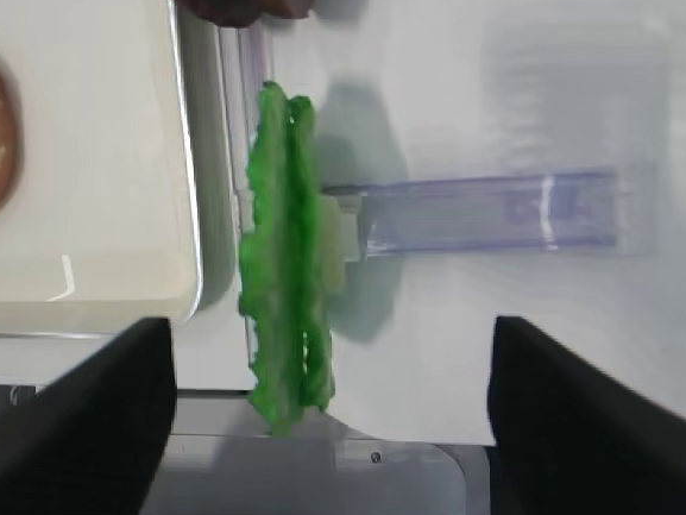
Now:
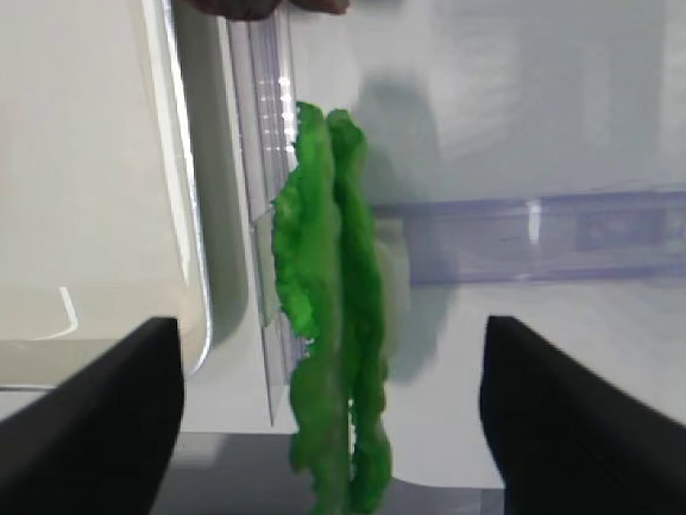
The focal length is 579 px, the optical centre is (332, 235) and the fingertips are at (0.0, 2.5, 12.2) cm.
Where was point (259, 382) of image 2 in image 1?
[244, 341]
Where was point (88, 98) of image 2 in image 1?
[109, 93]
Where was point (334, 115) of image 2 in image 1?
[296, 98]
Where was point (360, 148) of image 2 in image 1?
[308, 111]
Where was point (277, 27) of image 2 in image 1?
[261, 38]
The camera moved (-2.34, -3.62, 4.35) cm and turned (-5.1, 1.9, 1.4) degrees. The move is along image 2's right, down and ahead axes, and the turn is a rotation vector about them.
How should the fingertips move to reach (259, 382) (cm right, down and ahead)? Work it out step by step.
Same point in image 1: (244, 341)
Lens distortion: small
Without the rotation = (244, 341) rotated by (5.1, -1.9, -1.4) degrees = (227, 291)
Shift in y = 291 - 382 = -91 px
Pixels from centre = 291 - 235 = 56 px
Depth = (focal length * move down - pixels from centre * move ahead) / shift = (579 * (-3.62) - 56 * 4.35) / (-91) = (-2095.98 - 243.6) / (-91) = -2339.58 / (-91) = 25.7 cm
Right of the camera = (x - centre x) * depth / focal length = (259 - 332) * 25.7 / 579 = -3.2 cm
Down from the camera = (y - centre y) * depth / focal length = (382 - 235) * 25.7 / 579 = 6.5 cm
Offset = (right, down, depth) - fingertips = (-3.2, 6.5, 25.7) - (0.0, 2.5, 12.2) = (-3.2, 4.0, 13.5) cm
Between the fingers? no
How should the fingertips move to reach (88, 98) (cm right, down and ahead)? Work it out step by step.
Same point in image 1: (109, 93)
Lens distortion: small
Without the rotation = (109, 93) rotated by (5.1, -1.9, -1.4) degrees = (76, 41)
Shift in y = 41 - 98 = -57 px
Pixels from centre = 41 - 235 = -194 px
Depth = (focal length * move down - pixels from centre * move ahead) / shift = (579 * (-3.62) - (-194) * 4.35) / (-57) = (-2095.98 - (-843.9)) / (-57) = -1252.08 / (-57) = 22.0 cm
Right of the camera = (x - centre x) * depth / focal length = (88 - 332) * 22.0 / 579 = -9.3 cm
Down from the camera = (y - centre y) * depth / focal length = (98 - 235) * 22.0 / 579 = -5.2 cm
Offset = (right, down, depth) - fingertips = (-9.3, -5.2, 22.0) - (0.0, 2.5, 12.2) = (-9.3, -7.7, 9.8) cm
Between the fingers? no
